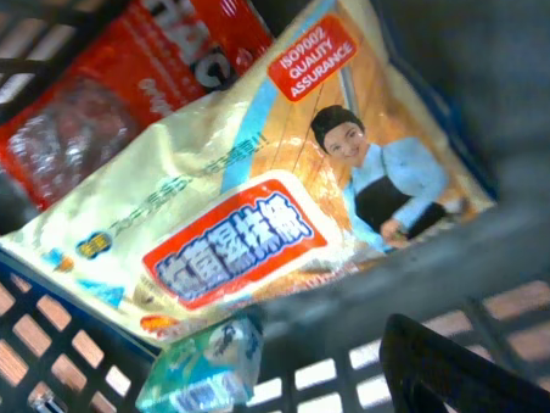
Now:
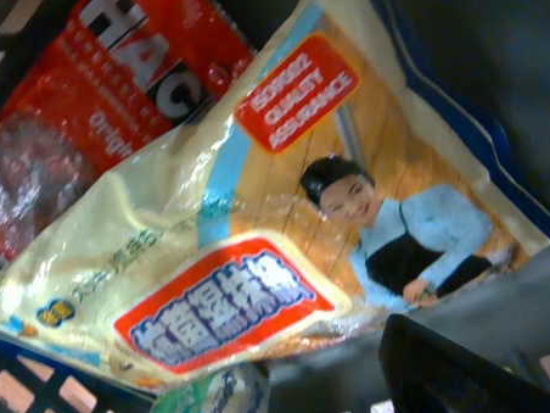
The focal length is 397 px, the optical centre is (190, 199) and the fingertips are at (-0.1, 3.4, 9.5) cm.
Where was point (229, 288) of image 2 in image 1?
[242, 228]
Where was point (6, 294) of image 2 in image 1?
[51, 228]
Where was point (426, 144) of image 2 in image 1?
[402, 106]
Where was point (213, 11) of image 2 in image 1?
[246, 7]
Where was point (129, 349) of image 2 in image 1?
[152, 281]
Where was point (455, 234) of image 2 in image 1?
[422, 181]
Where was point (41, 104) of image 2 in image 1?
[102, 69]
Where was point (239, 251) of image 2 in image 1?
[255, 194]
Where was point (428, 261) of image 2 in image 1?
[401, 202]
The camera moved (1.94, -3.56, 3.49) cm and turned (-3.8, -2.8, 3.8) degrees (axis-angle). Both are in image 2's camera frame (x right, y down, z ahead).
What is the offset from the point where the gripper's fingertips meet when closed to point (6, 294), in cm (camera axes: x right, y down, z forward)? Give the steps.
Match in image 1: (51, 228)
Lens distortion: small
Without the rotation = (51, 228) rotated by (3.8, 2.8, -3.8) degrees = (74, 210)
Shift in y = 210 − 294 = -84 px
Pixels from centre = 210 − 199 = 11 px
Depth = (focal length × move down − pixels from centre × move ahead) ÷ shift = (397 × (-3.56) − 11 × 3.49) ÷ (-84) = (-1413.32 − 38.39) ÷ (-84) = -1451.71 ÷ (-84) = 17.3 cm
Right of the camera = (x − centre x) × depth ÷ focal length = (6 − 190) × 17.3 ÷ 397 = -8.0 cm
Down from the camera = (y − centre y) × depth ÷ focal length = (294 − 199) × 17.3 ÷ 397 = 4.1 cm
Offset = (right, down, depth) − fingertips = (-8.0, 4.1, 17.3) − (-0.1, 3.4, 9.5) = (-7.9, 0.7, 7.8) cm
Between the fingers? no
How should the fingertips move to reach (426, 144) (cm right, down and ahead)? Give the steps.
Match in image 1: (402, 106)
Lens distortion: small
Without the rotation = (402, 106) rotated by (3.8, 2.8, -3.8) degrees = (424, 59)
Shift in y = 59 − 144 = -85 px
Pixels from centre = 59 − 199 = -140 px
Depth = (focal length × move down − pixels from centre × move ahead) ÷ shift = (397 × (-3.56) − (-140) × 3.49) ÷ (-85) = (-1413.32 − (-488.6)) ÷ (-85) = -924.72 ÷ (-85) = 10.9 cm
Right of the camera = (x − centre x) × depth ÷ focal length = (426 − 190) × 10.9 ÷ 397 = 6.5 cm
Down from the camera = (y − centre y) × depth ÷ focal length = (144 − 199) × 10.9 ÷ 397 = -1.5 cm
Offset = (right, down, depth) − fingertips = (6.5, -1.5, 10.9) − (-0.1, 3.4, 9.5) = (6.6, -4.9, 1.4) cm
Between the fingers? no
